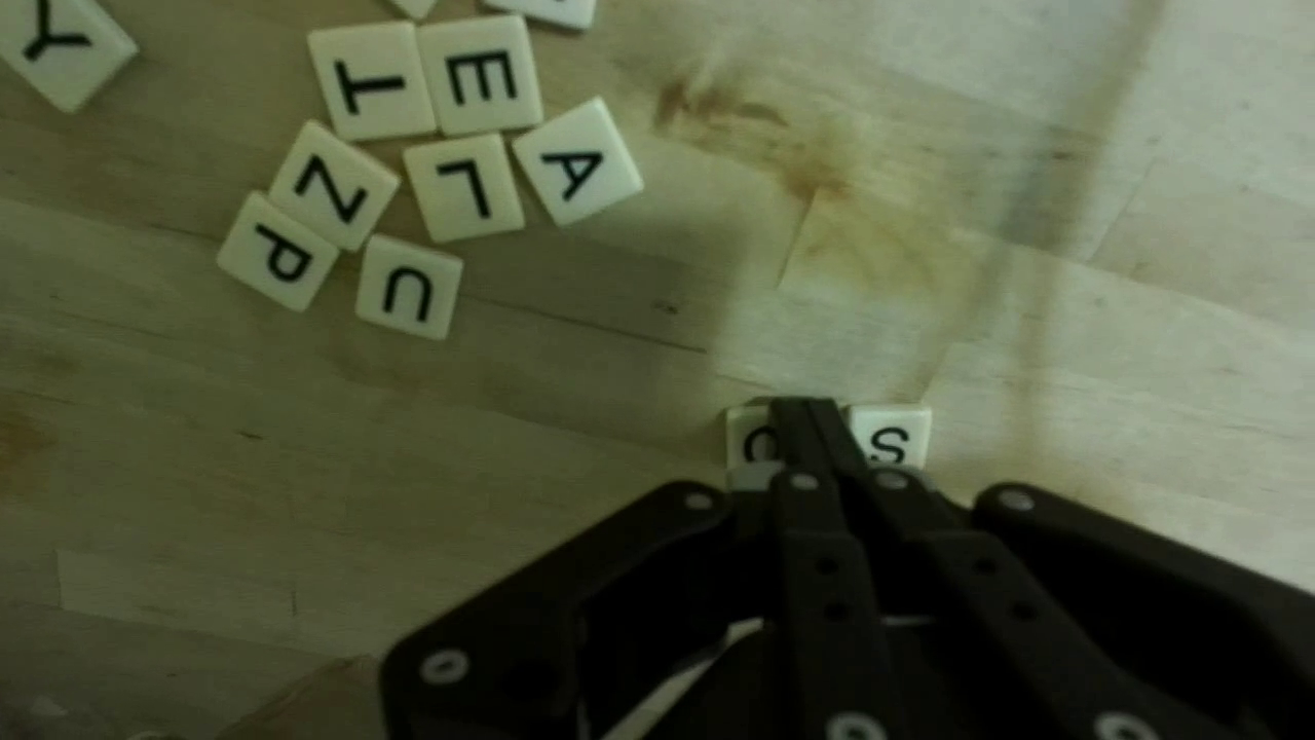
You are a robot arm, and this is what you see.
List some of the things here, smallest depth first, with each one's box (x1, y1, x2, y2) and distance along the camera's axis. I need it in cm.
1. white letter tile: [0, 0, 139, 113]; 12.9 cm
2. white letter tile: [419, 15, 543, 136]; 13.2 cm
3. white letter tile: [308, 22, 437, 141]; 13.2 cm
4. white letter tile: [513, 98, 644, 225]; 14.0 cm
5. white letter tile: [269, 121, 401, 252]; 14.2 cm
6. white letter tile: [404, 134, 525, 244]; 14.2 cm
7. white letter tile: [217, 193, 340, 312]; 14.8 cm
8. white letter tile: [356, 235, 463, 340]; 15.2 cm
9. white letter tile: [848, 405, 932, 469]; 17.5 cm

